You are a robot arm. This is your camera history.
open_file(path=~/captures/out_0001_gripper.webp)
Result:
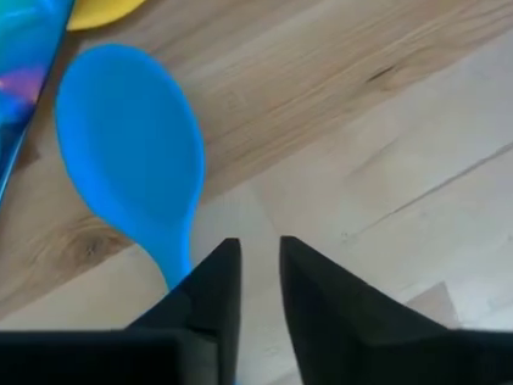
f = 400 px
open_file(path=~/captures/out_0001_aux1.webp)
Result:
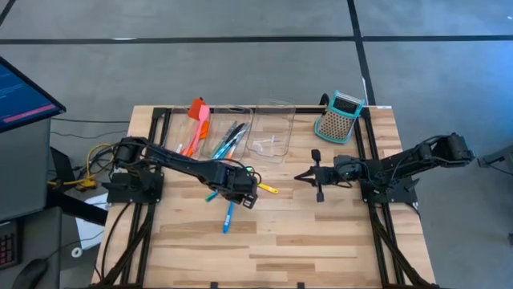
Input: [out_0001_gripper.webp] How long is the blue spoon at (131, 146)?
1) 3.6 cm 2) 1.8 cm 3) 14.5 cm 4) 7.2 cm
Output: 4)
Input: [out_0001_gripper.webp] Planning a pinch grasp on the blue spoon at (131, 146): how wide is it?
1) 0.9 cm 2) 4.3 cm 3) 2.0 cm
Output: 2)
